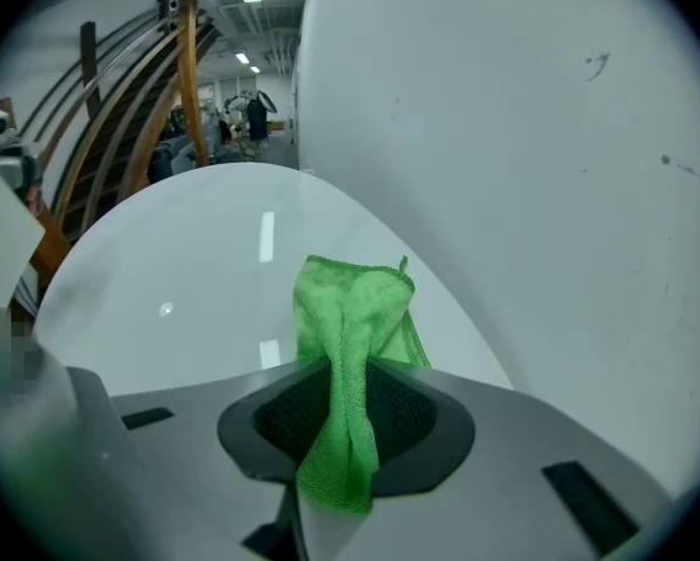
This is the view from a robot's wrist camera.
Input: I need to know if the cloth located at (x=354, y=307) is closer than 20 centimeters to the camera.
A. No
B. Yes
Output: B. Yes
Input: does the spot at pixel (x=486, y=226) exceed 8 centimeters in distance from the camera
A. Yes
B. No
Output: A. Yes
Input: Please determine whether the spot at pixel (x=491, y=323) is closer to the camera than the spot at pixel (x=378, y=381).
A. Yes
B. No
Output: B. No
